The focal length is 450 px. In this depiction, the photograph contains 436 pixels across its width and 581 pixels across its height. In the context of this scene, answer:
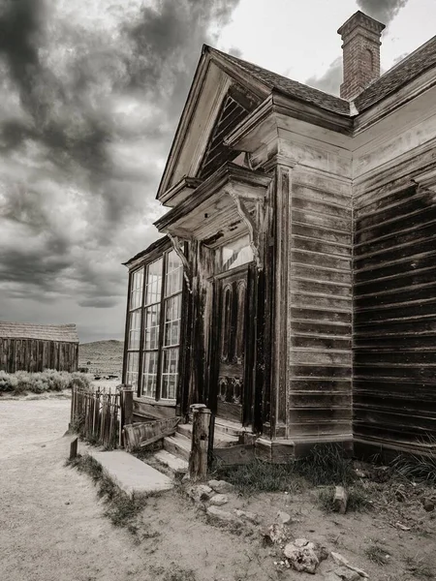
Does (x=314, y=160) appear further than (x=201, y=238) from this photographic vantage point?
No

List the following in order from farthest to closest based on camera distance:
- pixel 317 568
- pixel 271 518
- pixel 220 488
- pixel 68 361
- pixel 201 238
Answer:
pixel 68 361 > pixel 201 238 > pixel 220 488 > pixel 271 518 > pixel 317 568

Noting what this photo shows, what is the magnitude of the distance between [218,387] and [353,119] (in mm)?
4318

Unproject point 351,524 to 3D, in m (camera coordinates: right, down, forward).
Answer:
(1.08, 1.89, 3.62)

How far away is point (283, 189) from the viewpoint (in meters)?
5.66

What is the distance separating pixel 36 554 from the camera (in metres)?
3.78

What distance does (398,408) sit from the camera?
5.15 meters

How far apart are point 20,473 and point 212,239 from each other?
4.65m

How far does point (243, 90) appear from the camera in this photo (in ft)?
22.5

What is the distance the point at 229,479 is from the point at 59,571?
73.6 inches

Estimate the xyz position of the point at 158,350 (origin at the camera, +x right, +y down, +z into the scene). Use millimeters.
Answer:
(-1261, 1261, 9484)

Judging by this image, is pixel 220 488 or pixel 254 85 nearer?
pixel 220 488

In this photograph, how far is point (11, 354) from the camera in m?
23.2

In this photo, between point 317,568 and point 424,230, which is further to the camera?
point 424,230

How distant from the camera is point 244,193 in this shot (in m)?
5.70

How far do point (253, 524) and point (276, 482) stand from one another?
863 millimetres

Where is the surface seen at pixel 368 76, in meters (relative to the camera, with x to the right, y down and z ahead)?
(3.11, -4.42, 9.27)

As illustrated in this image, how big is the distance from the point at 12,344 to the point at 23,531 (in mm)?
21094

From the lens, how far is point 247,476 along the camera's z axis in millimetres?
4605

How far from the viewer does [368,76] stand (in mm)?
9273

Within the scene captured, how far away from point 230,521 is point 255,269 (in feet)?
10.8

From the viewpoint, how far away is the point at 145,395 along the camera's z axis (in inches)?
392

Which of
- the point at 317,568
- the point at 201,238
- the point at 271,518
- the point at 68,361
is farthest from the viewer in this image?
the point at 68,361
